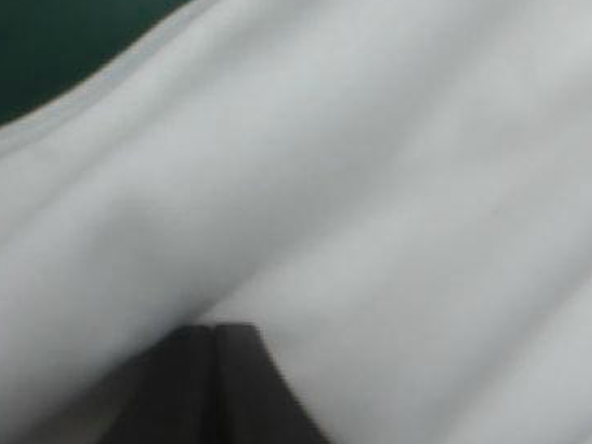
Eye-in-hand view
The T-shirt at (478, 143) lies at roughly 12.3 centimetres from the camera.
Out of point (171, 199) and point (451, 313), the one further from the camera is point (451, 313).
Point (59, 304) appears at a camera distance of 10.3 centimetres.
The camera sees point (0, 176) at a depth of 10.2 centimetres.
Point (321, 90) appears at a camera distance of 10.8 centimetres.
The image puts point (130, 288) at a depth of 10.7 centimetres.
The z-distance from the camera to point (91, 156) is 10.4 centimetres.
A string stretched from the T-shirt at (478, 143) to point (321, 90) would measure 2.8 centimetres.
